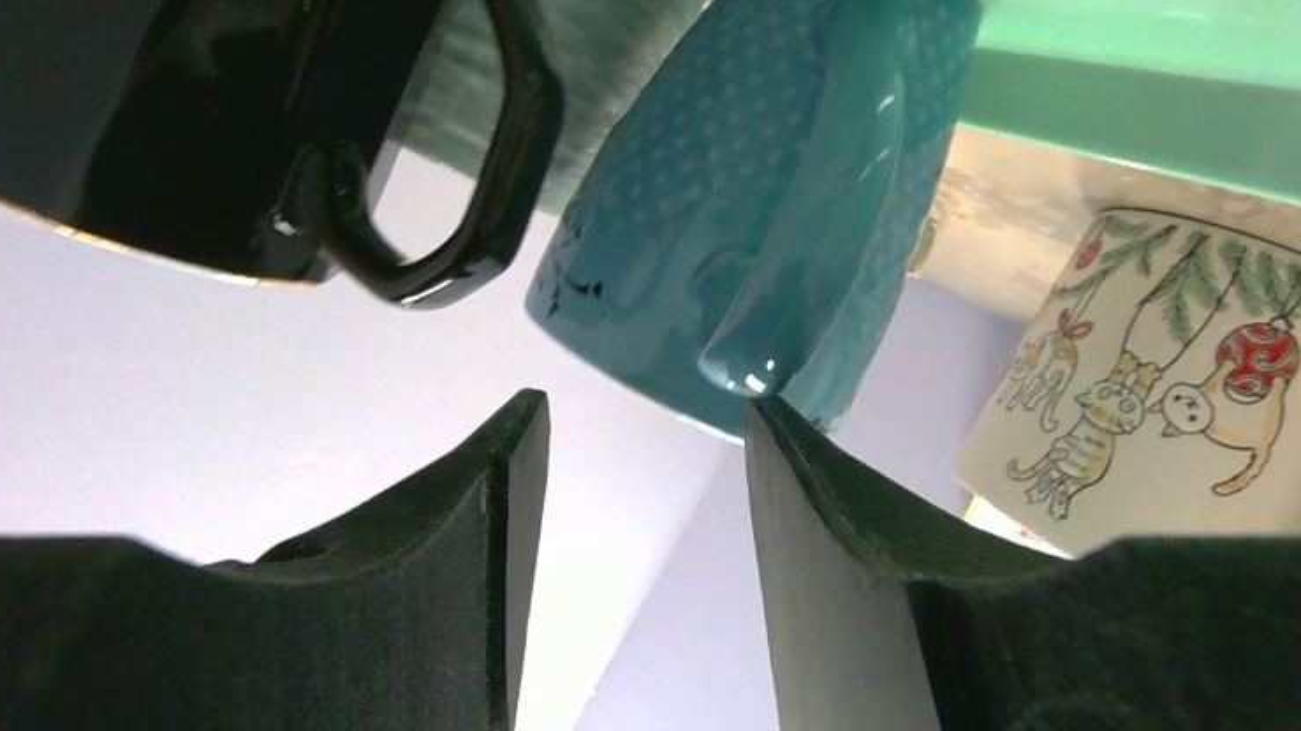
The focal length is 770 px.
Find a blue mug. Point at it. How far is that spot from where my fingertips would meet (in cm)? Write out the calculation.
Where the fingertips would meet: pixel (646, 399), depth: about 15.0 cm
Blue mug: pixel (720, 273), depth: about 14.7 cm
Forward = object depth - fingertip depth = 14.7 - 15.0 = -0.3 cm
Right of the fingertips: about 1.4 cm
Down from the fingertips: about -2.4 cm
Straight-line distance = sqrt(forward^2 + right^2 + down^2) = sqrt((-0.3)^2 + 1.4^2 + (-2.4)^2) = 2.8 cm
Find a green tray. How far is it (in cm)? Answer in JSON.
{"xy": [1182, 39], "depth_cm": 13.5}
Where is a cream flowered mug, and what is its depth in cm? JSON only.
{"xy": [1182, 409], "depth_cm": 22.3}
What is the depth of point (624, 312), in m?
0.152
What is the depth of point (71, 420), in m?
0.315
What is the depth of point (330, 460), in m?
0.443
